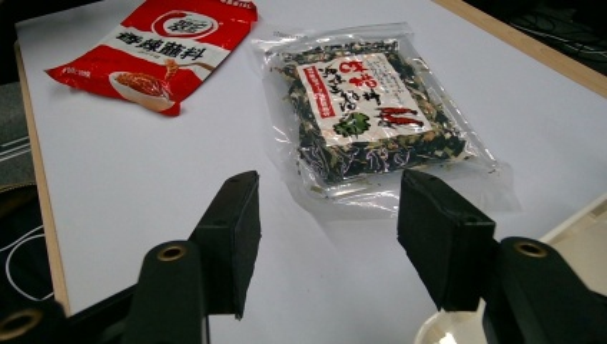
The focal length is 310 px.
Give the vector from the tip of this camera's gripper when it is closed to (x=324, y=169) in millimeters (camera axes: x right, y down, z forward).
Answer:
(8, -8, 137)

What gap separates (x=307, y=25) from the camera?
0.399 metres

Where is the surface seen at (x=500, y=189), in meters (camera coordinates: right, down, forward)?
(0.160, 0.014, 0.251)

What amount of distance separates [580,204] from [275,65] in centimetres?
30.2

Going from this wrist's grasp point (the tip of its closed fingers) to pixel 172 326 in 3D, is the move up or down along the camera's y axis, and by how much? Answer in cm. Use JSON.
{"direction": "down", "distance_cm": 1.7}

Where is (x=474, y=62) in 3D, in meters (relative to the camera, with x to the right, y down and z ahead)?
(0.196, -0.126, 0.355)

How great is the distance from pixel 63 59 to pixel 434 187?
44.3 centimetres

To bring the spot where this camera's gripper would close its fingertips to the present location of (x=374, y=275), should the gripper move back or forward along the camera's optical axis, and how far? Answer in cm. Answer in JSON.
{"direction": "forward", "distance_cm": 10.4}

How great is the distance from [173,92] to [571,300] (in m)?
0.329

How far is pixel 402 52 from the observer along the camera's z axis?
1.135ft

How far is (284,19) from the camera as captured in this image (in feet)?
1.339

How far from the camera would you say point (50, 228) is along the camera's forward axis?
0.245 metres

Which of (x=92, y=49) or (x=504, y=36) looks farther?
(x=504, y=36)

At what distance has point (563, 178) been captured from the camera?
26.3cm

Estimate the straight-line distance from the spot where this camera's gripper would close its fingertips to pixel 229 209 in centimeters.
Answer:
4.5

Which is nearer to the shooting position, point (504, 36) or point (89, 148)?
point (89, 148)

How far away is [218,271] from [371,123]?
0.231 meters

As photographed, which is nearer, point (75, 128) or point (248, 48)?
point (75, 128)

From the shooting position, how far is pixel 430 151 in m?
0.263

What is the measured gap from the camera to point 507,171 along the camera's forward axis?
25.8 cm

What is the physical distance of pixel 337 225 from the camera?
0.238m

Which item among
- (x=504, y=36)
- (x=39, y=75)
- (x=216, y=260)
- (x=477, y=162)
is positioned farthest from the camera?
(x=504, y=36)

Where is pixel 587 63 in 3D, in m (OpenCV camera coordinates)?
(1.301, -0.495, 1.417)

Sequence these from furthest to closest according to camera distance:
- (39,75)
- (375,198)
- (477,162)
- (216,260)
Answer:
(39,75), (477,162), (375,198), (216,260)

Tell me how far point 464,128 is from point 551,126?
94 mm

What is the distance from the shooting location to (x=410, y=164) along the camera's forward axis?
0.256 m

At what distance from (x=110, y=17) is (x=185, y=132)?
25.1 cm
